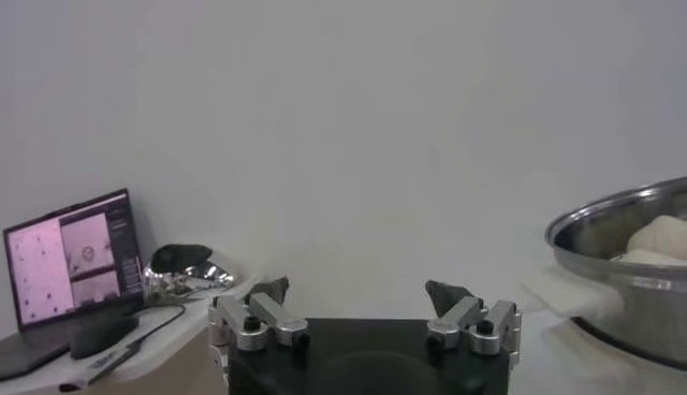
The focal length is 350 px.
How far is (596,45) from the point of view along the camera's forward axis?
576 mm

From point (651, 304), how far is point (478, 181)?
39.6 cm

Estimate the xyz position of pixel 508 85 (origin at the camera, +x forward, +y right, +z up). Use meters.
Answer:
(0.601, 0.279, 0.195)

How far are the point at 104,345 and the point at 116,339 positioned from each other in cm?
1.5

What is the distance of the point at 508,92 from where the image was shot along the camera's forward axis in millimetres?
602

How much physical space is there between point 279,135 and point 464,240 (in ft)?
1.287

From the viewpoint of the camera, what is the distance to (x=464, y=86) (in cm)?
61.1

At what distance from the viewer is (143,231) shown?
72.6 centimetres

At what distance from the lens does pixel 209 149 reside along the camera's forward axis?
0.688 metres

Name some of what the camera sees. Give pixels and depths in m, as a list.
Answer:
- laptop (74,263): 0.732 m

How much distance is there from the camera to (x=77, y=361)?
48.1 cm

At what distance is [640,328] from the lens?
25.3 cm

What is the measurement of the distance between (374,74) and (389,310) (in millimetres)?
438

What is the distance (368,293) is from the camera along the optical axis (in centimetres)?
67.4

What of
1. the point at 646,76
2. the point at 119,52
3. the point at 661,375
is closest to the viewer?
the point at 661,375

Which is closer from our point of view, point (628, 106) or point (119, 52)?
point (628, 106)

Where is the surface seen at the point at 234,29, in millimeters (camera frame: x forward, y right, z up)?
(658, -208, 318)

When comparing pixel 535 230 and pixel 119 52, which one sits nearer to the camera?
pixel 535 230
